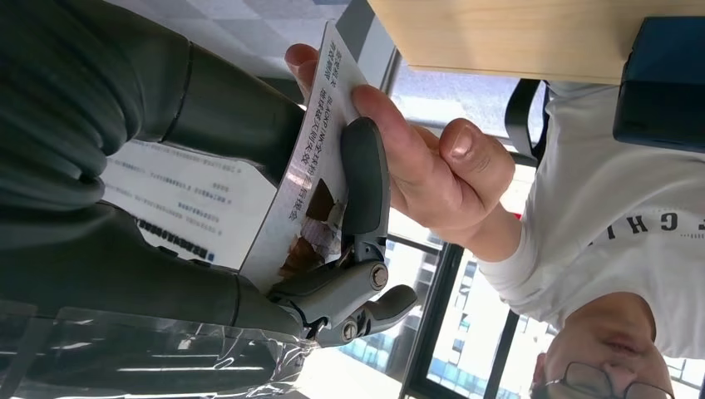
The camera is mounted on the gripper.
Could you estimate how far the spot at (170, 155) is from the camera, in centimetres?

337.2 centimetres

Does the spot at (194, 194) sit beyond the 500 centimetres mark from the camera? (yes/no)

no

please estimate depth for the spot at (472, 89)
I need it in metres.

2.375 metres

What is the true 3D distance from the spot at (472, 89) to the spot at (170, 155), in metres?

2.731 metres

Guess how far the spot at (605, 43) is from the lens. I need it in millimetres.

395 millimetres

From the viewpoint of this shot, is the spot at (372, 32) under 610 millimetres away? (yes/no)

no

